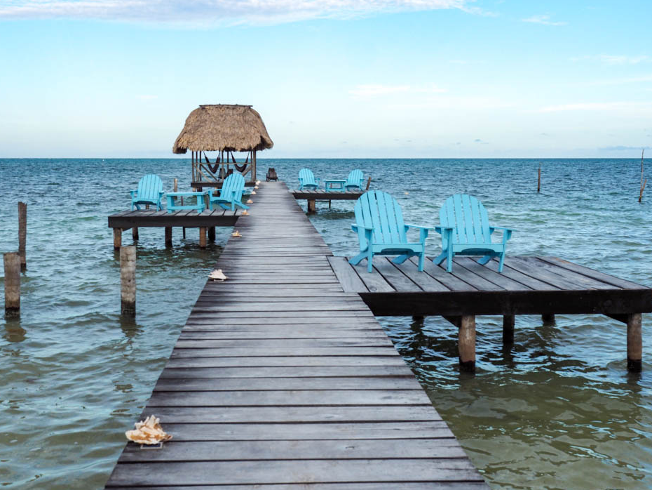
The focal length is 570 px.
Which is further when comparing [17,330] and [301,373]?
[17,330]

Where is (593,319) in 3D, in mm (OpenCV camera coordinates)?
(3521, 984, 7603)

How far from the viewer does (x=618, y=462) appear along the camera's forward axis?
13.1ft

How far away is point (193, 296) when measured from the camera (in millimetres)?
8831

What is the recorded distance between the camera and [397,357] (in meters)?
3.60

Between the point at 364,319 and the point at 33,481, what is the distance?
2.51 metres

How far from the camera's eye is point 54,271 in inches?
424

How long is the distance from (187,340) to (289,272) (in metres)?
2.47

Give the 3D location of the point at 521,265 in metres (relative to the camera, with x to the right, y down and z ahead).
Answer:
(2.20, 0.23, 6.50)

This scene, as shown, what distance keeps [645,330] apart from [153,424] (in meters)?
6.50

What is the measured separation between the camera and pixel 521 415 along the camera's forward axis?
15.5 ft

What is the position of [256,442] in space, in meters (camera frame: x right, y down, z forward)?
(-0.30, 0.86, 2.48)

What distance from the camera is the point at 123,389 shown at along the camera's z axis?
17.0 ft

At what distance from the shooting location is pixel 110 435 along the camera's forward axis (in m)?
4.25

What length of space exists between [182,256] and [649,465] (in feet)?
33.7

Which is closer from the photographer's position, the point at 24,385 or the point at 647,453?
the point at 647,453

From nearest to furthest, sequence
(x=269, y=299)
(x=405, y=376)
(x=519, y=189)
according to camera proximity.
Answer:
(x=405, y=376) < (x=269, y=299) < (x=519, y=189)

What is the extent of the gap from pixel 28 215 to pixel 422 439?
22.2 m

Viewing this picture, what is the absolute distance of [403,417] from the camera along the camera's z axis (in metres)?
2.76

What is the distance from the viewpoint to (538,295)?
5.23m

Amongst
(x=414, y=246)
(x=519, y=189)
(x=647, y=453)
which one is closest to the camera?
(x=647, y=453)

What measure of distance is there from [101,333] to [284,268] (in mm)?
2404

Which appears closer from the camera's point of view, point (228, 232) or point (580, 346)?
point (580, 346)
